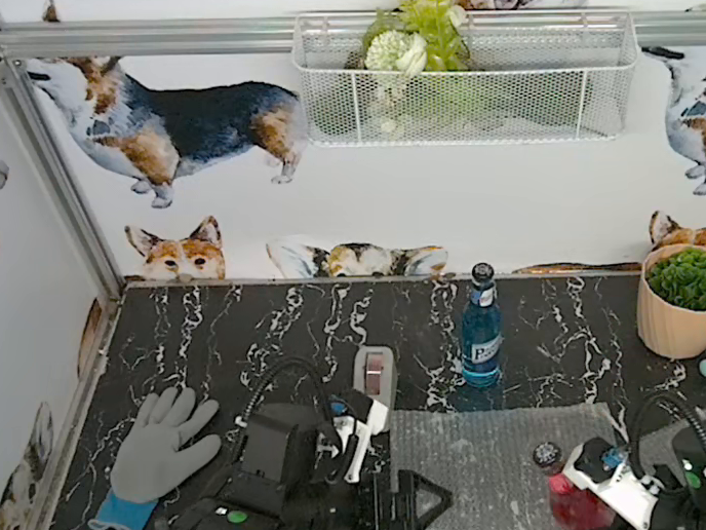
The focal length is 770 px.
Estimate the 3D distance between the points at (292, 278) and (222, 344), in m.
0.18
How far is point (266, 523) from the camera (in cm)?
62.3
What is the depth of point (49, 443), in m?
1.09
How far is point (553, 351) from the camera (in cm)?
114.6
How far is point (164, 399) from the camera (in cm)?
107.9
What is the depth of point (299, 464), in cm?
67.6
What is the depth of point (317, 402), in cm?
109.2
